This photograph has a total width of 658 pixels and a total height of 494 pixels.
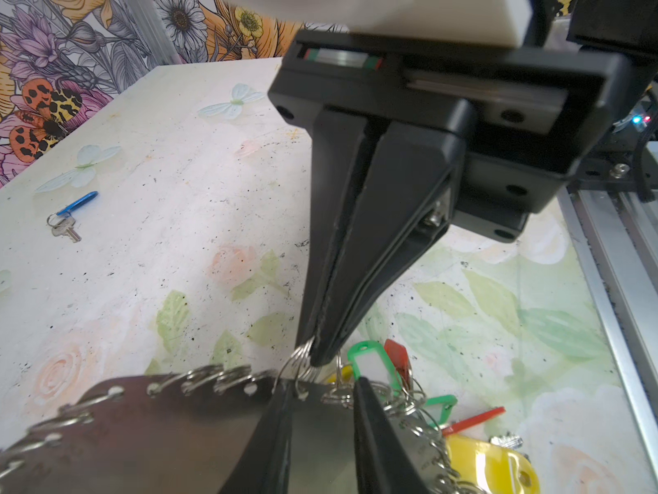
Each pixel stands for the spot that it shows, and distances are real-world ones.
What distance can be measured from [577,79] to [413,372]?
0.543 feet

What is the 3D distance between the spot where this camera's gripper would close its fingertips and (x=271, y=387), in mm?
18

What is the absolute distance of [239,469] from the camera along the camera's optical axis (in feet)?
0.203

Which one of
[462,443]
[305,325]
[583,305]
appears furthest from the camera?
[583,305]

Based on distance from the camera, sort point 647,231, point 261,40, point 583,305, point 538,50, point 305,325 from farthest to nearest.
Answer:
point 261,40
point 647,231
point 583,305
point 305,325
point 538,50

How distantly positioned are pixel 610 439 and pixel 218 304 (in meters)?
0.263

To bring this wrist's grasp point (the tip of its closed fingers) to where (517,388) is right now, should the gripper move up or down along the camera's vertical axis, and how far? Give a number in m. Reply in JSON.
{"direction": "down", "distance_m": 0.032}

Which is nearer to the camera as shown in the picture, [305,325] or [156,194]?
[305,325]

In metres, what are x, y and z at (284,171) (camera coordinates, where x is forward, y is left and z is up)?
(0.327, 0.054, 0.084)

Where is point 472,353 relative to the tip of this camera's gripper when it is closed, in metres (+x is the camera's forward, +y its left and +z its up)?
(0.092, -0.098, -0.018)

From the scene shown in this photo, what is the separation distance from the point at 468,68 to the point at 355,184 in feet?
0.141

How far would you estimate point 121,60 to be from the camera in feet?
1.912

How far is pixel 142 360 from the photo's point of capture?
21.5 centimetres

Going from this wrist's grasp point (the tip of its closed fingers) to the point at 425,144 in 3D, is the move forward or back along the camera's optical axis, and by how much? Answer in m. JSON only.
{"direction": "back", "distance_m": 0.022}

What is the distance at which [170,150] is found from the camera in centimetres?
39.2

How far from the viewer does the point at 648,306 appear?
0.628 ft

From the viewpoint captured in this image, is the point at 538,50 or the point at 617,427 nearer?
the point at 538,50

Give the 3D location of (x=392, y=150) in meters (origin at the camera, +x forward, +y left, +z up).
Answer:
(0.077, -0.018, 0.025)

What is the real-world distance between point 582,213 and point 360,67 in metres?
0.264

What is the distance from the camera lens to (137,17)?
59.5 centimetres

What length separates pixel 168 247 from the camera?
0.925ft

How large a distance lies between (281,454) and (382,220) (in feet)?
0.209

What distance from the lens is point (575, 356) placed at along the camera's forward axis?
0.589ft

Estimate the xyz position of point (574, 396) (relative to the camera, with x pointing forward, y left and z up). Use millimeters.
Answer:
(168, -144, -82)

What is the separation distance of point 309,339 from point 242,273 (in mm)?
170

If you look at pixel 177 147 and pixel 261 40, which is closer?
pixel 177 147

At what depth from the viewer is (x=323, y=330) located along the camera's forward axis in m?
0.094
